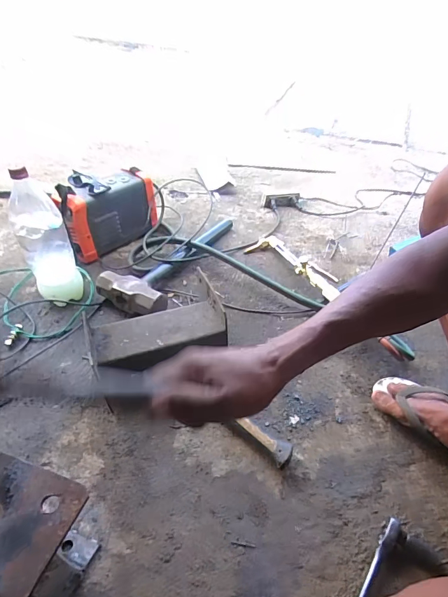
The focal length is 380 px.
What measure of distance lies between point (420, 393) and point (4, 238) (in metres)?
1.091

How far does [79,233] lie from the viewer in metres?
0.957

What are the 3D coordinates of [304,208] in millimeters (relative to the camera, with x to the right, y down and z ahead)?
(267, -294, 1231)

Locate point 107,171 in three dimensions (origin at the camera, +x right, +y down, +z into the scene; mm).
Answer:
(-449, -492, 1556)

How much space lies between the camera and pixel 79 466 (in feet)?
2.005

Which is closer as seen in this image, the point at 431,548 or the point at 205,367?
the point at 205,367

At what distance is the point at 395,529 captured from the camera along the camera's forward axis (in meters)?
0.475

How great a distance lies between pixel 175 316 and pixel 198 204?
0.615m

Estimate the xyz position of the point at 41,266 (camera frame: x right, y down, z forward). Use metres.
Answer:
(-0.383, -0.067, 0.844)

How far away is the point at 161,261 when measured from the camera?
0.945 metres

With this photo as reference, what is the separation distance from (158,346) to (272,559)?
0.372 metres

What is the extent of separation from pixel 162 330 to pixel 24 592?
43.7 cm

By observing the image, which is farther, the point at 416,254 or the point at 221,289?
the point at 221,289

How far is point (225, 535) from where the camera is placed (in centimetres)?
52.2

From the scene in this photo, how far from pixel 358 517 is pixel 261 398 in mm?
341

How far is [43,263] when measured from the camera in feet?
2.778

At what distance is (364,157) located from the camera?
5.885 ft

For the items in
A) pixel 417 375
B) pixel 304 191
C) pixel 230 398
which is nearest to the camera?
pixel 230 398

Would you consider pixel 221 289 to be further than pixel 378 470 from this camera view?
Yes

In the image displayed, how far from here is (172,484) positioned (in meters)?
0.577

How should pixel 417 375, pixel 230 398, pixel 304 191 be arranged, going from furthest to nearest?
pixel 304 191 → pixel 417 375 → pixel 230 398

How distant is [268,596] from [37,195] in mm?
805

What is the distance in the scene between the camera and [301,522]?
20.59 inches
